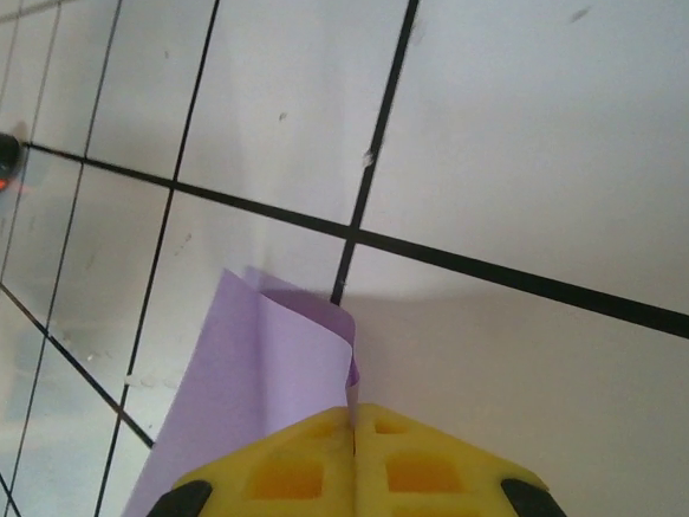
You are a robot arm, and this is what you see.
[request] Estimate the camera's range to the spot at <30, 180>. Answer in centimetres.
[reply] 31.3 cm.
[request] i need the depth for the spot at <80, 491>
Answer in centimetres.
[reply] 21.5 cm.
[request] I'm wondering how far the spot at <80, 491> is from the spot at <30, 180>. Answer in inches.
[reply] 8.2 in.
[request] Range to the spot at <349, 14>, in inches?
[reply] 5.5 in.
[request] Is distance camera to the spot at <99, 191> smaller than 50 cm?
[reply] Yes.
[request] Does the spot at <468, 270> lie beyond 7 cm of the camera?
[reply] Yes.
